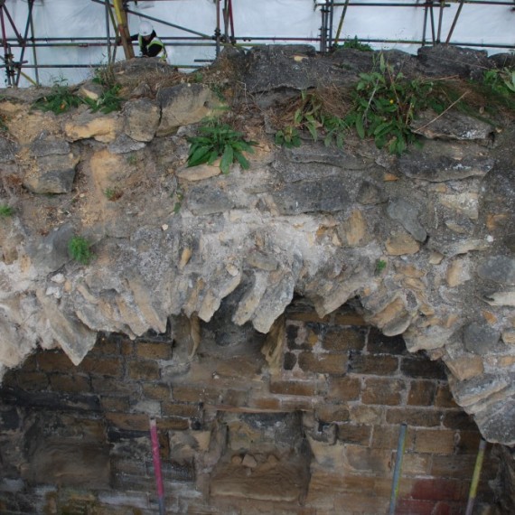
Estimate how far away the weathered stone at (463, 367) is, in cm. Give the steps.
Edge pixels: (448, 369), (483, 364)
Physical span ≈ 20.0 cm
Apparent span = sqrt((483 - 448)^2 + (369 - 364)^2) = 35 px
Focal length ≈ 500 px
Depth = focal length * physical span / apparent span = 500 * 20.0 / 35 = 285.7 cm
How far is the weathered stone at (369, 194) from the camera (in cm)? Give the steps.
Edge pixels: (356, 196), (387, 196)
Physical span ≈ 16.3 cm
Apparent span = 387 - 356 = 31 px
Depth = focal length * physical span / apparent span = 500 * 16.3 / 31 = 262.9 cm
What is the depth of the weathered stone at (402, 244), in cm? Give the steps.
Edge pixels: (385, 247), (419, 244)
Physical span ≈ 18.7 cm
Apparent span = sqrt((419 - 385)^2 + (247 - 244)^2) = 34 px
Depth = focal length * physical span / apparent span = 500 * 18.7 / 34 = 275.0 cm
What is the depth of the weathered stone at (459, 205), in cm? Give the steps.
Edge pixels: (439, 200), (478, 201)
Physical span ≈ 20.8 cm
Apparent span = sqrt((478 - 439)^2 + (201 - 200)^2) = 39 px
Depth = focal length * physical span / apparent span = 500 * 20.8 / 39 = 266.7 cm
